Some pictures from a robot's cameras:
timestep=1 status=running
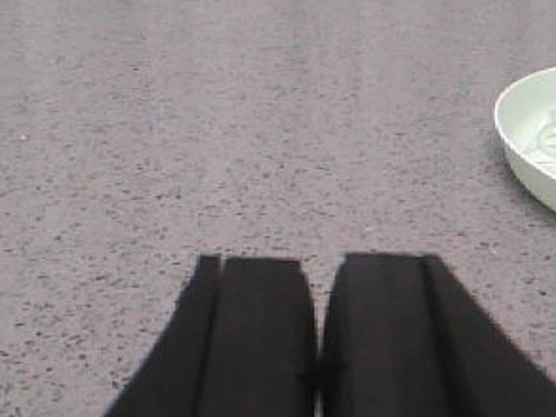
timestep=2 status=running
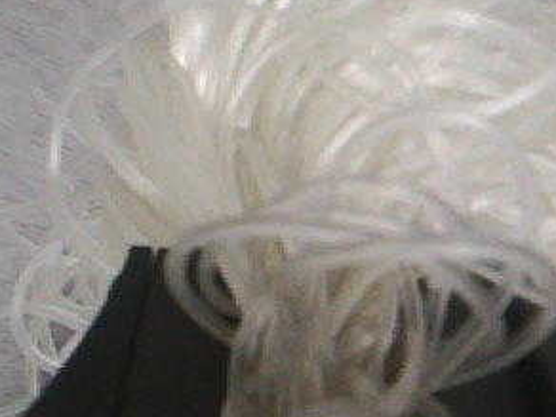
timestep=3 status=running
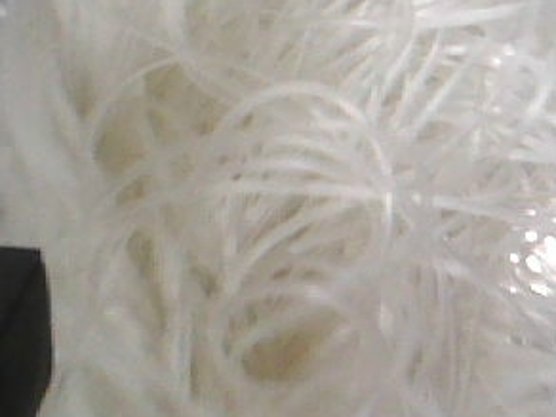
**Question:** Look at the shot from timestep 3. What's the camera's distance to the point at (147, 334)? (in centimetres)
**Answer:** around 15.5 cm

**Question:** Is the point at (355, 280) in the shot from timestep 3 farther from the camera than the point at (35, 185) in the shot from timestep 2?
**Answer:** no

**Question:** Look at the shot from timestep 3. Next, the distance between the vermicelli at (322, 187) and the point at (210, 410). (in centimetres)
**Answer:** around 4.0 cm

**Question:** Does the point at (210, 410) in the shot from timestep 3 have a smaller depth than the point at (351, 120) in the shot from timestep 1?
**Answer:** yes

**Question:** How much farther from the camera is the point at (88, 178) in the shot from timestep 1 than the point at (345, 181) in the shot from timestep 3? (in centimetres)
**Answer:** 21.5 cm

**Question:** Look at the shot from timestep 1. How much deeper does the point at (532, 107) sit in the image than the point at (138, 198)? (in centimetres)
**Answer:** around 5.5 cm

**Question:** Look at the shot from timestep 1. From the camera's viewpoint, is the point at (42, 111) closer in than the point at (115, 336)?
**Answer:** no

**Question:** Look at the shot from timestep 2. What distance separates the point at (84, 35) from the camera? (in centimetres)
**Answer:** around 39.9 cm

